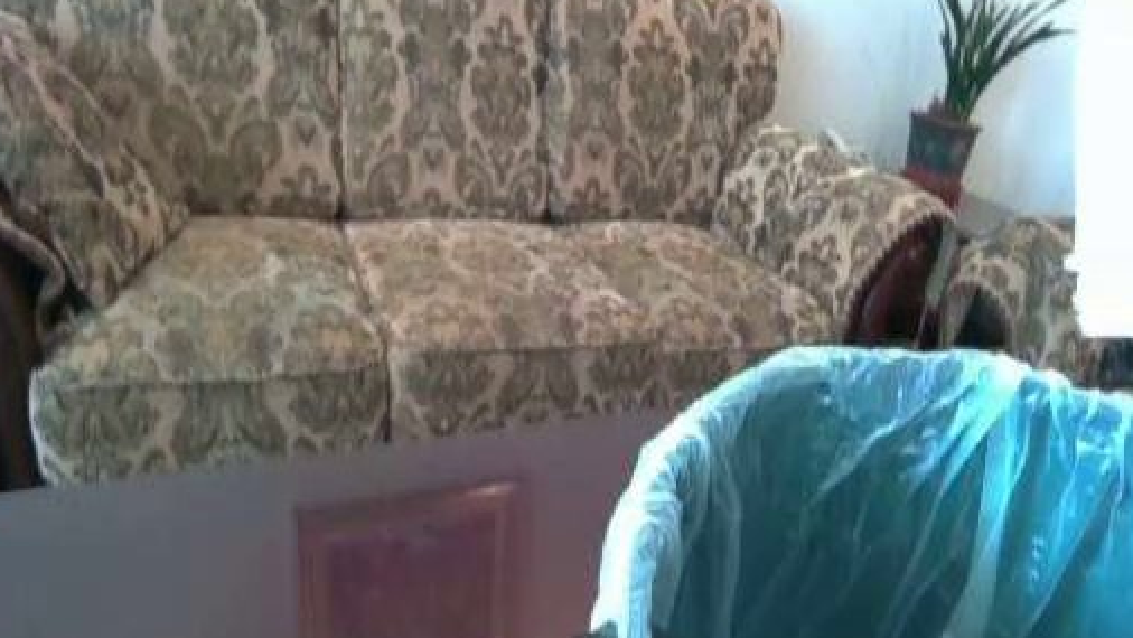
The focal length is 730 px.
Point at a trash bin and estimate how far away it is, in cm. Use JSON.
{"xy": [979, 549], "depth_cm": 31.8}
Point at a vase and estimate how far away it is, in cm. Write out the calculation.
Position in the image: (939, 144)
Edges: (908, 151), (966, 167)
Span in the image = √((966 − 908)² + (167 − 151)²) = 60 px
Actual span ≈ 21.2 cm
Distance from the camera = focal length × actual span / span in the image = 730 × 21.2 / 60 = 257.9 cm
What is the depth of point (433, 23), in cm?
172.4
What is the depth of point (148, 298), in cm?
120.5
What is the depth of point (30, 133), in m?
1.116
